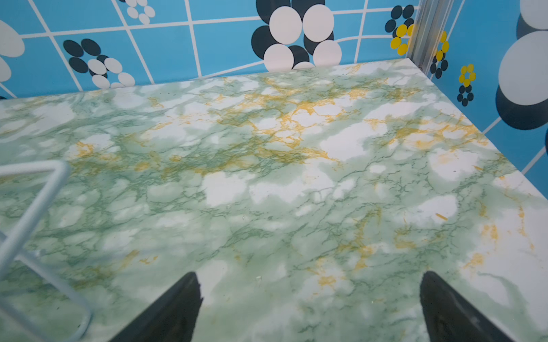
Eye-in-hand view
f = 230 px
**Question:** What's the range from the camera to point (336, 53)?
Options: 82 cm | 20 cm | 40 cm
**Answer:** 40 cm

**Question:** hey which is further back, point (541, 209) or point (315, 59)
Options: point (315, 59) | point (541, 209)
**Answer:** point (315, 59)

**Question:** Could you check which is nearer to the camera, point (129, 105) or point (343, 136)?
Options: point (343, 136) | point (129, 105)
**Answer:** point (343, 136)

**Question:** Give me the direct distance from point (260, 136) to point (129, 105).
Options: 22 cm | 11 cm | 15 cm
**Answer:** 22 cm

**Question:** How far off is point (321, 158) from whoever took this picture?
Options: 25 cm | 40 cm
**Answer:** 25 cm

